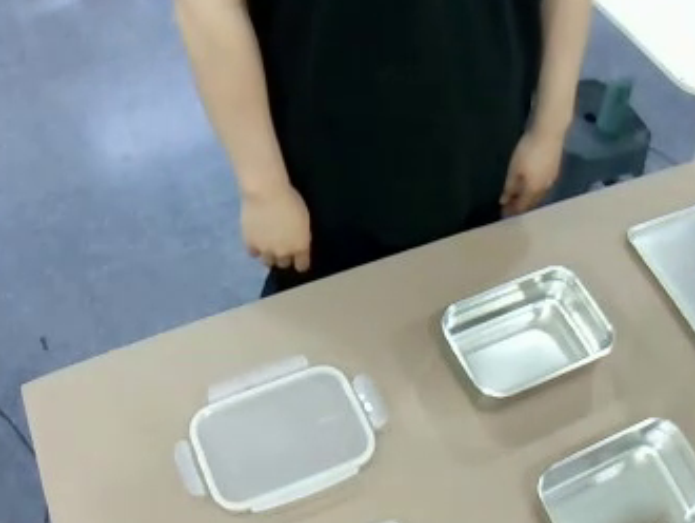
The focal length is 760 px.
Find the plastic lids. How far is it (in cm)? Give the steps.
Location: (283, 439)
Endpoints: (198, 473), (363, 403)
Apparent size = √((363 − 198)² + (473 − 403)²) = 179 px
Real size ≈ 19.7 cm
Depth = focal length × real size / apparent size = 760 × 19.7 / 179 = 83.6 cm
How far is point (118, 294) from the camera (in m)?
2.019
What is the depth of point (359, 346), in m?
0.892
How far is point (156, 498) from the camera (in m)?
0.805
